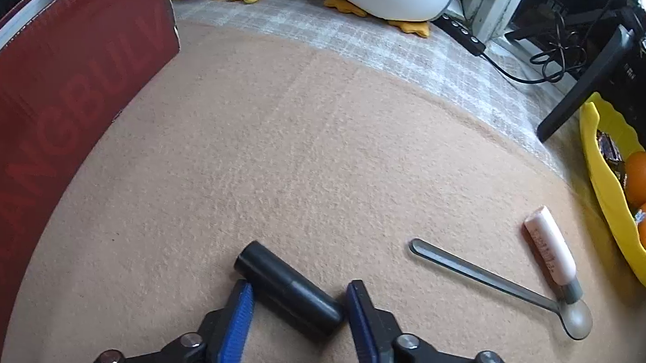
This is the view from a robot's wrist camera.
**Length of the straight line joining the black cylinder seen at column 288, row 288 and the metal spoon seen at column 502, row 286? A rough figure will do. Tell me briefly.**
I get 0.12 m.

**To pick up the black cylinder seen at column 288, row 288, how wide is it across? A rough figure will do. Tell me briefly.**
About 0.02 m across.

**Could you tell me how long the black cylinder seen at column 288, row 288 is in the real world? A rough figure will do. Tell me briefly.**
Best guess, 0.05 m.

**If I'm looking through this camera, how far away is the metal spoon seen at column 502, row 286? A rough figure will do. Tell me briefly.**
I'd estimate 0.12 m.

**please estimate depth for the black cylinder seen at column 288, row 288
A rough figure will do. Tell me briefly.**
Approximately 0.11 m.

